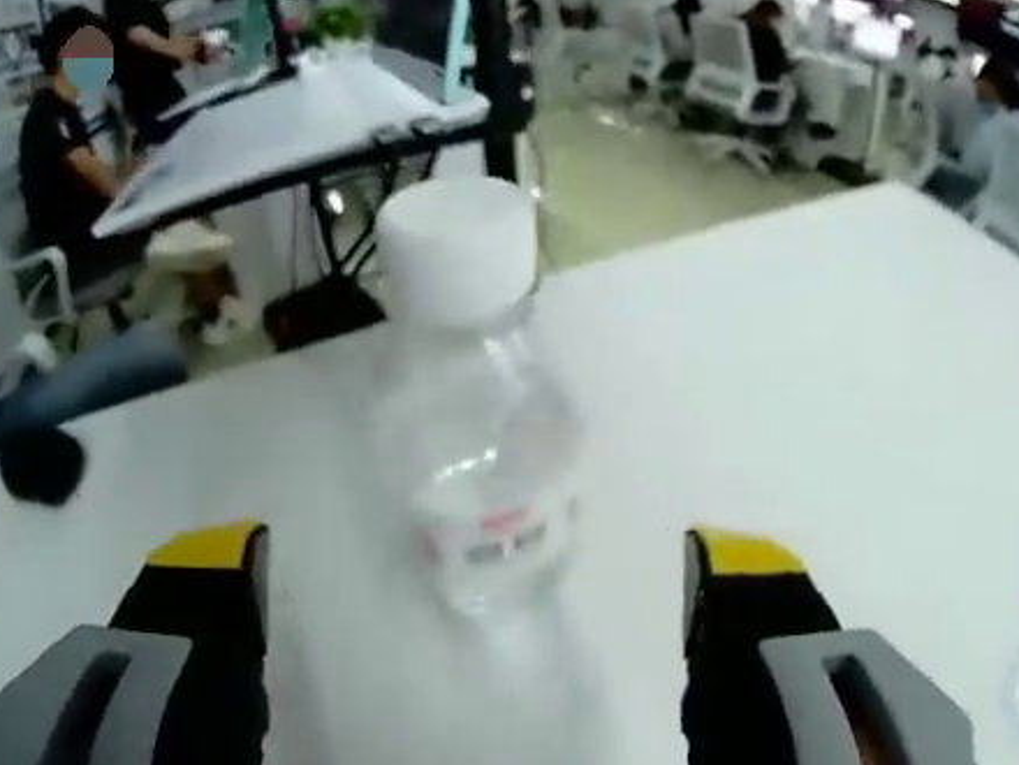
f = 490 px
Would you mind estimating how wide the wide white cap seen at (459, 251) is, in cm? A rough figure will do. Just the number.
3
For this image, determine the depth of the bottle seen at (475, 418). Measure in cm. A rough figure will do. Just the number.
11
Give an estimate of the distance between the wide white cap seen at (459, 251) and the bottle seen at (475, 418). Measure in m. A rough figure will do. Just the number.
0.04
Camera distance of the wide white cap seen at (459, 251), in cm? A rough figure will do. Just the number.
9
